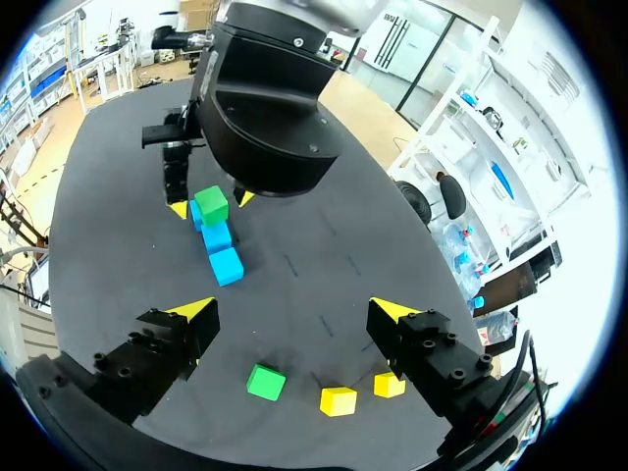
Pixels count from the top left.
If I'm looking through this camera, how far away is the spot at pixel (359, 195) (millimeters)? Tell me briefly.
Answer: From where the picture was taken, the spot at pixel (359, 195) is about 360 millimeters away.
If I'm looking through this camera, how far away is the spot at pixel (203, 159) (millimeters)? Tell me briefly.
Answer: From where the picture was taken, the spot at pixel (203, 159) is about 304 millimeters away.
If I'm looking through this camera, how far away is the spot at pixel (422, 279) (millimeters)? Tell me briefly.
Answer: From where the picture was taken, the spot at pixel (422, 279) is about 312 millimeters away.
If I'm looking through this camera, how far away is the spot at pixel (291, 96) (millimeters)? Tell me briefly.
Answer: From where the picture was taken, the spot at pixel (291, 96) is about 101 millimeters away.
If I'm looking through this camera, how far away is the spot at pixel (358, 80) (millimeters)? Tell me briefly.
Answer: From where the picture was taken, the spot at pixel (358, 80) is about 3077 millimeters away.
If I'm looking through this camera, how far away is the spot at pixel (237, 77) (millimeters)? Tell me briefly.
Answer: From where the picture was taken, the spot at pixel (237, 77) is about 78 millimeters away.
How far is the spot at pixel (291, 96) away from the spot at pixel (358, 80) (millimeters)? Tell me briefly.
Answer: distance from the spot at pixel (291, 96) to the spot at pixel (358, 80) is roughly 4176 millimeters
